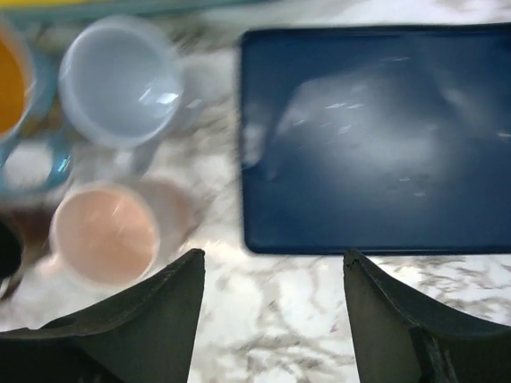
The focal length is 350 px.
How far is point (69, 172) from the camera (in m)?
0.335
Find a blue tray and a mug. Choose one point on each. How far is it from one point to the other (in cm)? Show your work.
Blue tray: at (399, 140), depth ≈ 34.0 cm
Mug: at (29, 111), depth ≈ 23.7 cm
Offset in the image plane ≈ 28.5 cm
Depth offset = 34.0 − 23.7 = 10.3 cm
Distance = √(offset in the image plane² + depth offset²) = √(28.5² + 10.3²) = 30.3 cm
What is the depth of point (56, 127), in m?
0.270
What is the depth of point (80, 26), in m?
0.261
